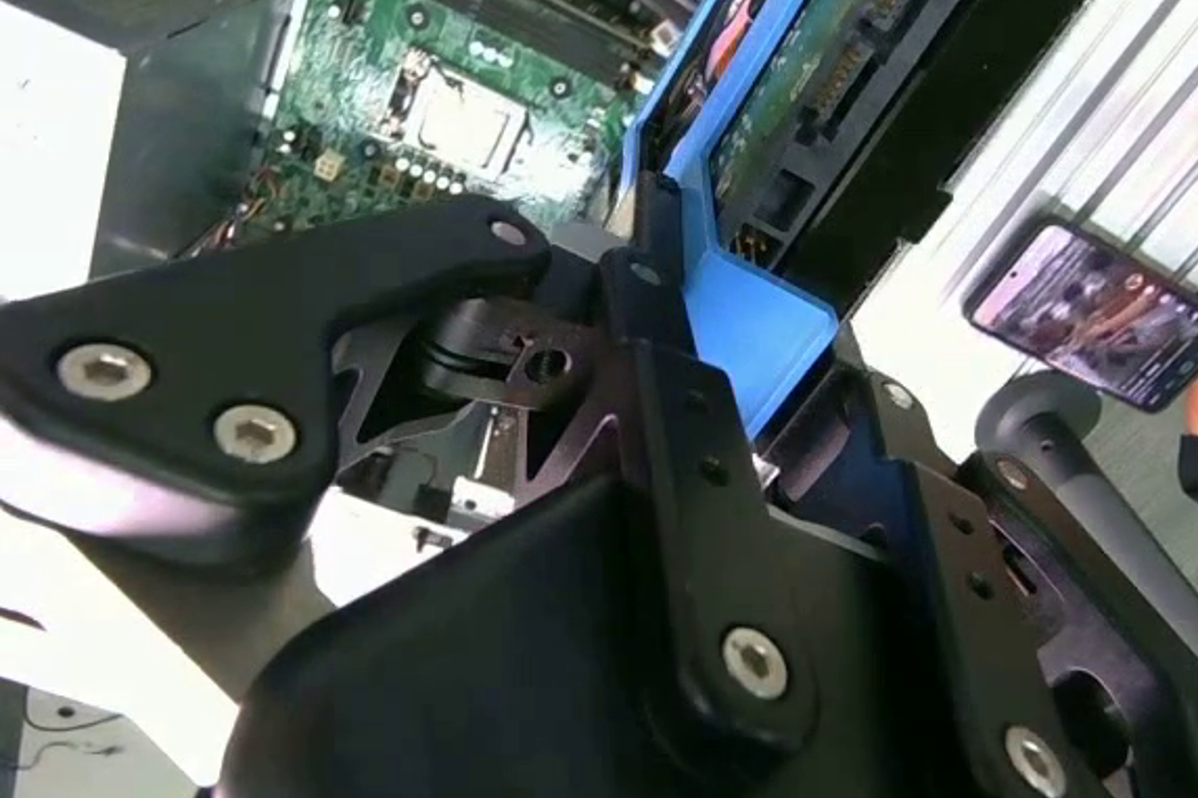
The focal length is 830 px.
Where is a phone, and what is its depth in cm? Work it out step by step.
Pixel: (1067, 297)
Edges: (1072, 376), (1132, 257)
Span in pixels = √((1132 − 1072)² + (376 − 257)²) = 133 px
Physical span ≈ 8.2 cm
Distance from the camera = focal length × physical span ÷ span in pixels = 830 × 8.2 ÷ 133 = 51.2 cm
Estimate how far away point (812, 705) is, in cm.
6.4
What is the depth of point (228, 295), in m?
0.078
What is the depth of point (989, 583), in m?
0.087
